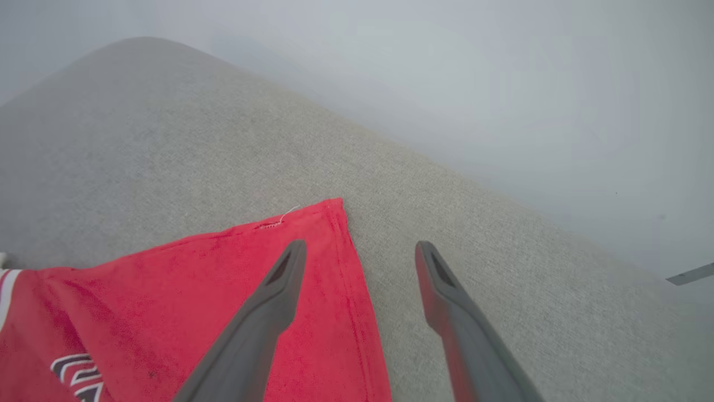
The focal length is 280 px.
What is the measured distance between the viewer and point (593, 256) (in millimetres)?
261

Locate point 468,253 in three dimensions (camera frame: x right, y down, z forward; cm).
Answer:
(10.2, 4.9, 25.0)

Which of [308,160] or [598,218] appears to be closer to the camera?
[308,160]

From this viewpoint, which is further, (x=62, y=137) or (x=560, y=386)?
(x=62, y=137)

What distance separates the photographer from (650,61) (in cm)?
24.2

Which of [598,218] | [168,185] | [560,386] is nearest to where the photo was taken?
[560,386]

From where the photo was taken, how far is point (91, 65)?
374 millimetres

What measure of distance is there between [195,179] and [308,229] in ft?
0.417

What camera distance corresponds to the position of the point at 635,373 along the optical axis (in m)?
0.205

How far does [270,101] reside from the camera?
339mm

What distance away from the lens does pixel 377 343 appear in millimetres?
203

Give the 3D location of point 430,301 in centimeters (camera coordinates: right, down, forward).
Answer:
(2.4, 3.2, 8.7)

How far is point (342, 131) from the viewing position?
320mm

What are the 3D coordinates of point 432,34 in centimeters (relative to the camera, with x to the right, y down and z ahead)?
(9.4, -20.2, 33.3)

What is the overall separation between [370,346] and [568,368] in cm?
15.5

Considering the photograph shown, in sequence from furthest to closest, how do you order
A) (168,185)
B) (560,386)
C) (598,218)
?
(598,218), (168,185), (560,386)

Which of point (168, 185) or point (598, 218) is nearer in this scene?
point (168, 185)

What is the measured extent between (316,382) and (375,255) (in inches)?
4.11

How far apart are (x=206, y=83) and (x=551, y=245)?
44.0 cm

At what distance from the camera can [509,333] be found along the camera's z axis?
21.5 cm

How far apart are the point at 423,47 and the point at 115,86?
40.4cm

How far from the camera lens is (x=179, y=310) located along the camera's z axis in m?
0.209

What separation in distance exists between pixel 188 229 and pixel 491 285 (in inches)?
10.67
